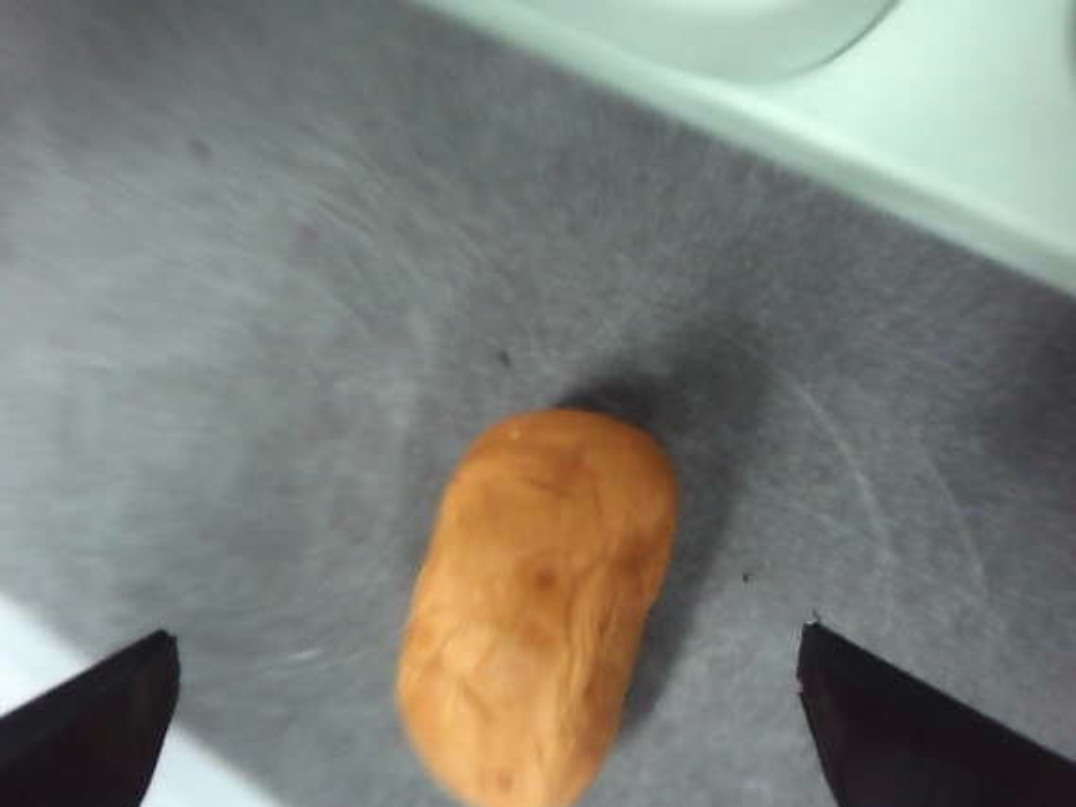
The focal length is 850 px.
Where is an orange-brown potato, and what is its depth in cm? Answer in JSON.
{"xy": [542, 605], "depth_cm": 16.8}
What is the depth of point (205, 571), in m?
0.250
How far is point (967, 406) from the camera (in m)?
0.188
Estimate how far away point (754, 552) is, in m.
0.203
